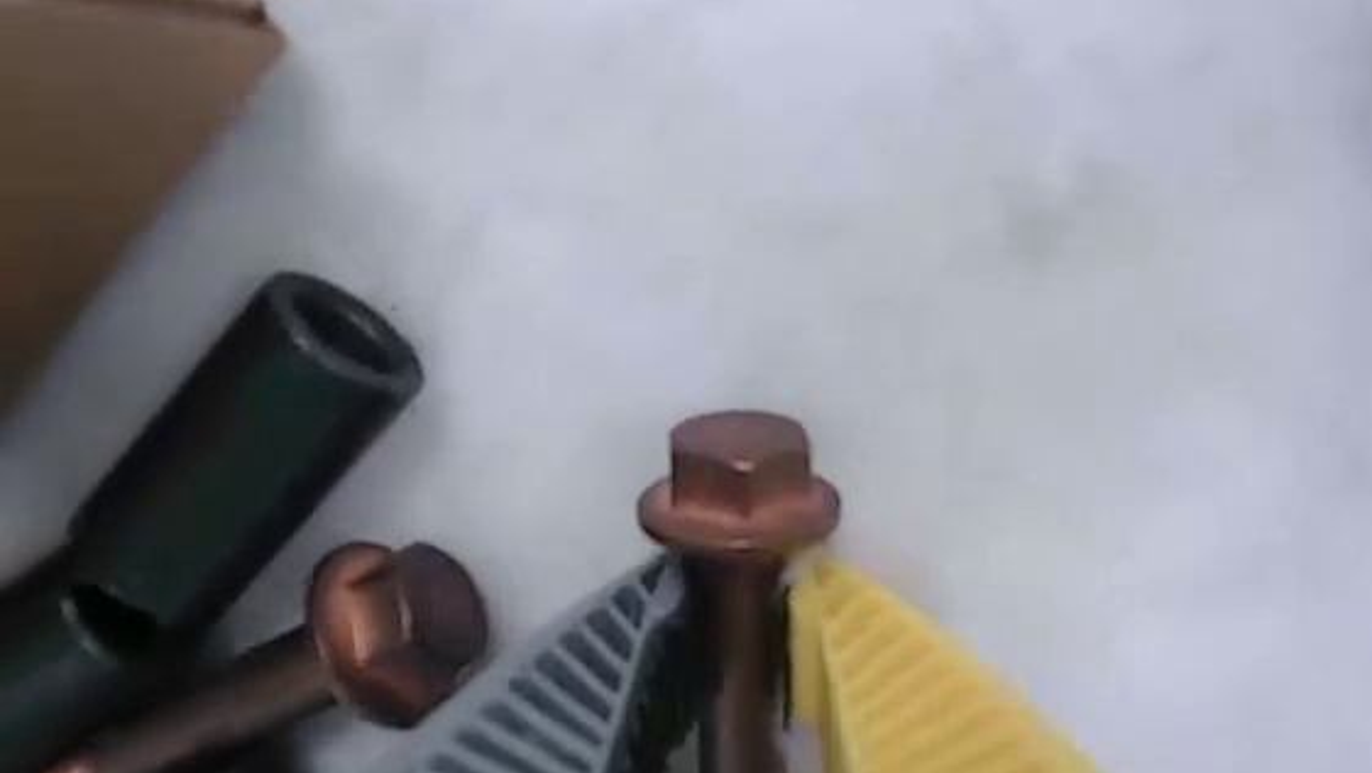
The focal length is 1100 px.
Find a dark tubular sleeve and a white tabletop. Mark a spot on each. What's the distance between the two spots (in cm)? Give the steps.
Dark tubular sleeve: at (243, 446), depth ~ 11.6 cm
White tabletop: at (1101, 123), depth ~ 12.1 cm
Gap across the image ~ 9.8 cm
Depth gap = 12.1 - 11.6 = 0.5 cm
Straight-line distance = sqrt(gap across the image**2 + depth gap**2) = sqrt(9.8**2 + 0.5**2) = 9.8 cm
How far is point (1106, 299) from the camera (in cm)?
12.4
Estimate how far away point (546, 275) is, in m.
0.126
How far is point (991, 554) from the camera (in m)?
0.130
